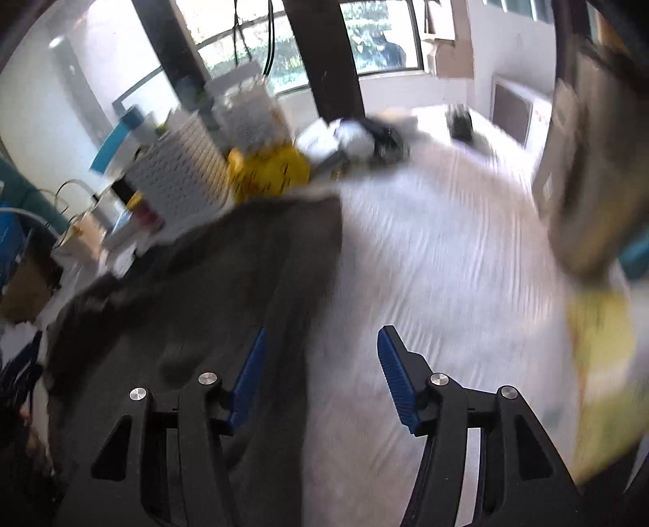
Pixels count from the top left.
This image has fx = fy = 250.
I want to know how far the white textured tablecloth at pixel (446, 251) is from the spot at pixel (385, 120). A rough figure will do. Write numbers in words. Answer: seven inches
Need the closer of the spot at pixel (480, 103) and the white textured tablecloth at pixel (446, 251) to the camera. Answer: the white textured tablecloth at pixel (446, 251)
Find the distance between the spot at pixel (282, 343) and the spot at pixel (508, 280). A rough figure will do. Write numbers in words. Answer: six inches
